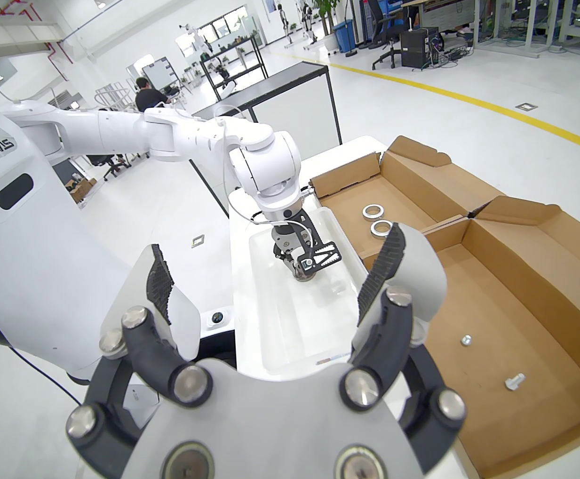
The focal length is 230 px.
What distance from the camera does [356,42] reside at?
453.6 centimetres

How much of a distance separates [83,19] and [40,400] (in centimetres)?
710.7

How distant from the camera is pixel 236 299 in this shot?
536mm

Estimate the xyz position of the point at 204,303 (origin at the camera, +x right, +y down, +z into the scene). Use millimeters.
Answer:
(-558, 407, 1426)

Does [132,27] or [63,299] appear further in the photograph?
[132,27]

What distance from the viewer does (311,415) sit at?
53mm

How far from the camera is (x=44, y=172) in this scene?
0.31 metres

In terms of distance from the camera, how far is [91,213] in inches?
138.44

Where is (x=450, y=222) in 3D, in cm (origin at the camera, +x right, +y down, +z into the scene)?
(29.6, -3.1, 42.1)

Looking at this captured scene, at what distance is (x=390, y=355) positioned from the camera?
6.5 centimetres

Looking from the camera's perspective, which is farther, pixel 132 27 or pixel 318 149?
pixel 132 27

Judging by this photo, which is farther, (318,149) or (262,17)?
(262,17)

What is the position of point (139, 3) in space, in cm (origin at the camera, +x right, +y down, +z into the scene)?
(-322.1, -506.9, 414.2)

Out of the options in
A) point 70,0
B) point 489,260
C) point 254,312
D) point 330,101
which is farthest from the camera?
point 70,0

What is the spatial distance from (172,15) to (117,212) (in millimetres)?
4747

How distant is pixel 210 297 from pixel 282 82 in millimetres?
1267

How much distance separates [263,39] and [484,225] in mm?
6867

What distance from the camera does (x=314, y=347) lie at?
1.347ft

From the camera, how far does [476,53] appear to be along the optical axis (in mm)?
2732

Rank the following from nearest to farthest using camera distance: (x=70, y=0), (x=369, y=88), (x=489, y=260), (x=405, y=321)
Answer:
(x=405, y=321), (x=489, y=260), (x=369, y=88), (x=70, y=0)

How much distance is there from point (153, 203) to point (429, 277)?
11.012 feet

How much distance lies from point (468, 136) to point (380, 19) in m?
2.97

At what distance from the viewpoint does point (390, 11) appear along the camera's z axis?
11.515 ft
